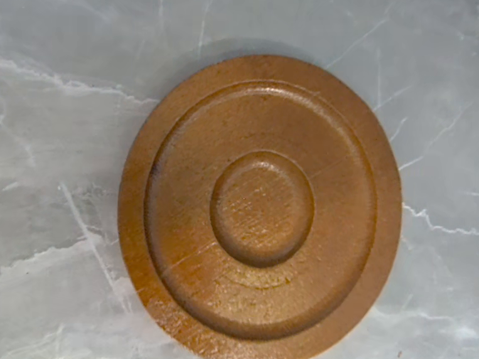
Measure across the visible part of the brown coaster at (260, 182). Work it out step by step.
Real size ~ 10.8 cm
Opposite edges: (118, 212), (400, 212)
Apparent size = 400 - 118 = 282 px
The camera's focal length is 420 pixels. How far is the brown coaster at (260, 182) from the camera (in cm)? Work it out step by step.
Distance = focal length * real size / apparent size = 420 * 10.8 / 282 = 16.1 cm
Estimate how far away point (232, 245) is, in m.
0.16
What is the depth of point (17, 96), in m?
0.15
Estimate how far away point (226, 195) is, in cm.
15.9
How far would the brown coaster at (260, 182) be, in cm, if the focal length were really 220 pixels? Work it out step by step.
Distance = focal length * real size / apparent size = 220 * 10.8 / 282 = 8.4 cm
